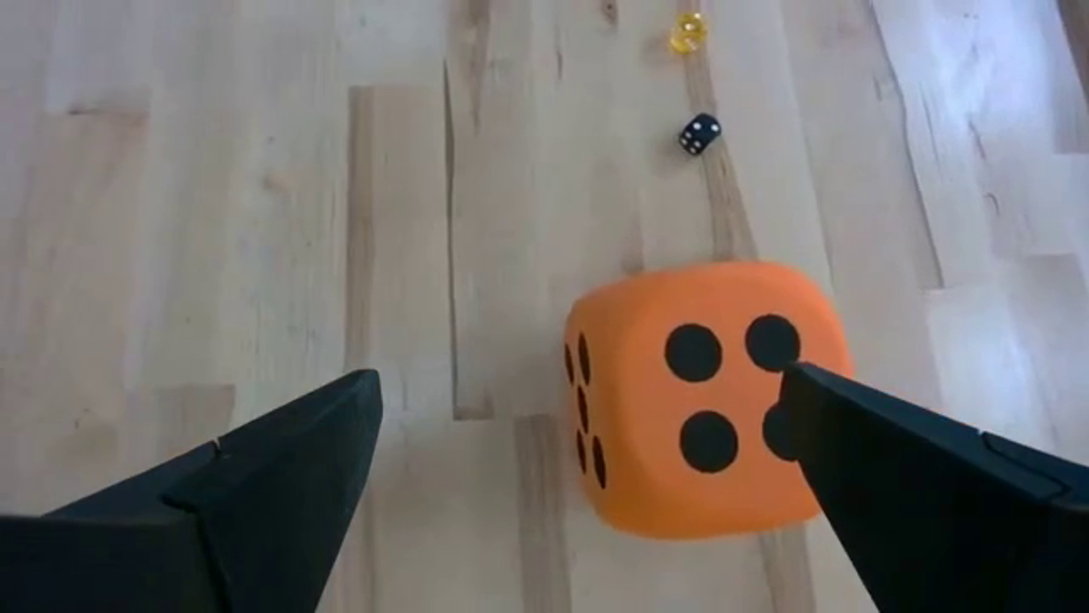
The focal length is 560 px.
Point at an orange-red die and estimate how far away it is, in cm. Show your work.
Position in the image: (686, 338)
Edge pixels: (697, 265), (726, 533)
Size in the image = sqrt((726 - 697)^2 + (533 - 265)^2) = 270 px
Real size ≈ 7.7 cm
Depth = focal length * real size / size in the image = 560 * 7.7 / 270 = 16.0 cm
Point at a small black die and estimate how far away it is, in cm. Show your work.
Position in the image: (701, 130)
Edge pixels: (684, 148), (714, 118)
Size in the image = sqrt((714 - 684)^2 + (148 - 118)^2) = 42 px
Real size ≈ 1.8 cm
Depth = focal length * real size / size in the image = 560 * 1.8 / 42 = 24.0 cm
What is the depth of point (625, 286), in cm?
17.2
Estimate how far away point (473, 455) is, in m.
0.23
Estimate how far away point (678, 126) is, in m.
0.27
